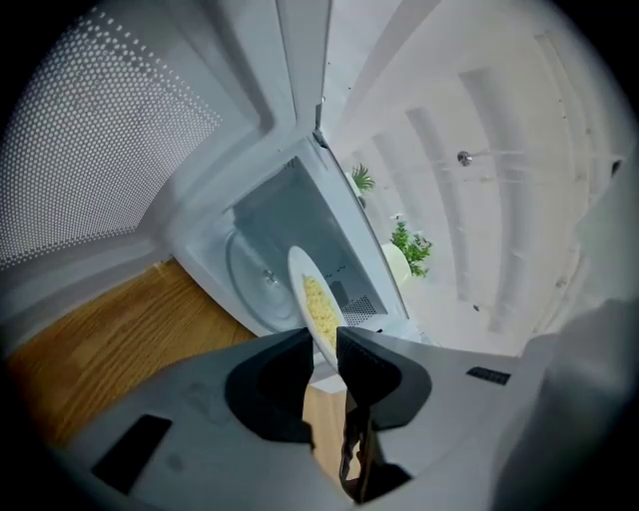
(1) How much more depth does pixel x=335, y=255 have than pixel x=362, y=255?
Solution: 273 mm
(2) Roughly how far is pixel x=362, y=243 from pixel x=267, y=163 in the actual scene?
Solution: 139 mm
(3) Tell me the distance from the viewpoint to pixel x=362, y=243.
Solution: 183 mm
